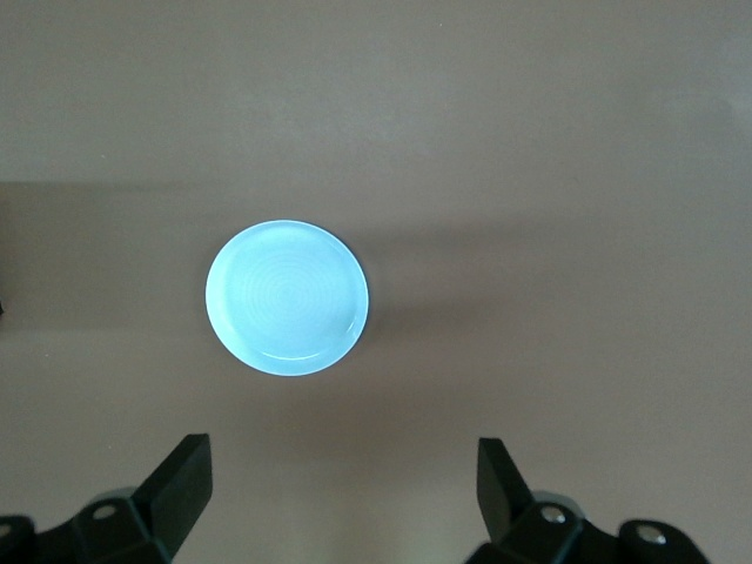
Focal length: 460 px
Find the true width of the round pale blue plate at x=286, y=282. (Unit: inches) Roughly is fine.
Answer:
7 in
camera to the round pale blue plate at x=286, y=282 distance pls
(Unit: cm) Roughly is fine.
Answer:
53 cm
